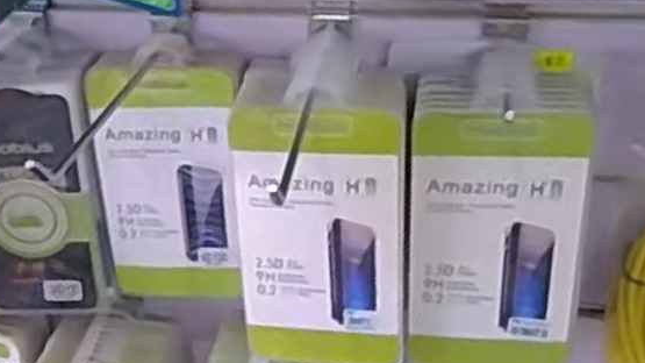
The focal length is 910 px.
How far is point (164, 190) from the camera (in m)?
0.56
